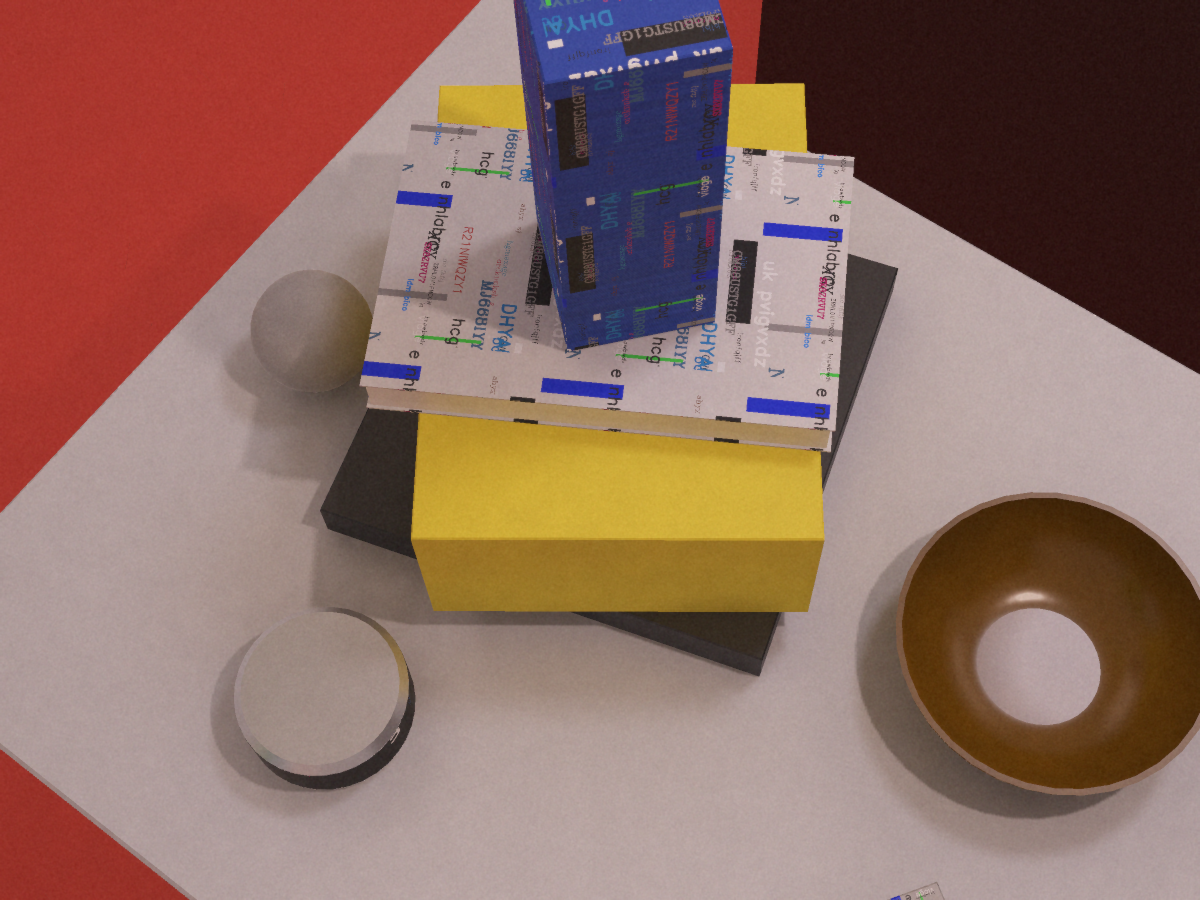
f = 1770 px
Question: how far away is the ball @ x=311, y=330 from the camera in this shot
Round it.
Answer: 91 cm.

Question: how far away is the can @ x=325, y=698 from the camera in this shot
Round it.
Answer: 85 cm.

Question: how far away is the bowl @ x=1053, y=643 from the camera in this shot
Round it.
Answer: 88 cm.

Question: how far away is the surface at x=1128, y=107 from the camera in this shot
Round it.
Answer: 134 cm.

Question: how far away is the box @ x=627, y=159 from the camera in this shot
Round it.
Answer: 68 cm.

